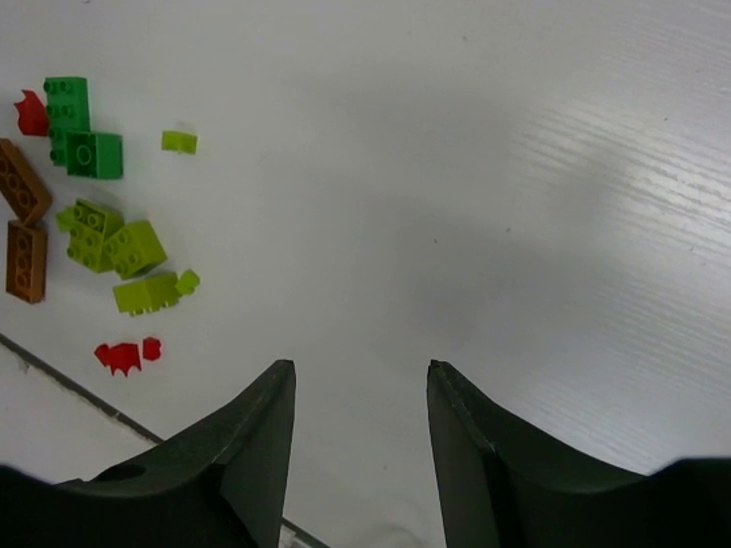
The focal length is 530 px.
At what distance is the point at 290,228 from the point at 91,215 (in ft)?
0.50

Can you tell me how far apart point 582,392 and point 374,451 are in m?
0.14

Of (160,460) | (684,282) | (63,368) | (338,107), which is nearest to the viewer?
(160,460)

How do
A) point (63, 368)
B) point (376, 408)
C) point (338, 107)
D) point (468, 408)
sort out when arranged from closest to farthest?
point (468, 408)
point (338, 107)
point (376, 408)
point (63, 368)

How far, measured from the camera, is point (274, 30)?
322mm

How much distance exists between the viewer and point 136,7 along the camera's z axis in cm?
35.7

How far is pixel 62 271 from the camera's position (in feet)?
1.41

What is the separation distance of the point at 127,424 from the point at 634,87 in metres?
0.43

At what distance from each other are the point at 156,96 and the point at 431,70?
0.635 ft

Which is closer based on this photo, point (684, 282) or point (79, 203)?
point (684, 282)

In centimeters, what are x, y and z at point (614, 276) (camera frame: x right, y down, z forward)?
(13.0, 0.2, 27.1)

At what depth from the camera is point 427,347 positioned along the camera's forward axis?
12.50 inches

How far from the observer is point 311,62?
12.46 inches

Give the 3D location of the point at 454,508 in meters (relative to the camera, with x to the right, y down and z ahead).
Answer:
(0.019, 0.049, 0.108)

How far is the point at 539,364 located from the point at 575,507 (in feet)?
0.86

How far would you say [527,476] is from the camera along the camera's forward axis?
0.07 metres

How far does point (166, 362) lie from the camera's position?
402 mm

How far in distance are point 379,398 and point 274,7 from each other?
24.9cm

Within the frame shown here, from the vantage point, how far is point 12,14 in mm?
402

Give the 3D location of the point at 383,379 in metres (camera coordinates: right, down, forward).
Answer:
(0.012, 0.067, 0.333)

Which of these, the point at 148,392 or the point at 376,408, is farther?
the point at 148,392

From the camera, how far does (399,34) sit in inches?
11.57

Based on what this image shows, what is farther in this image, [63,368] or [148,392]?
[63,368]
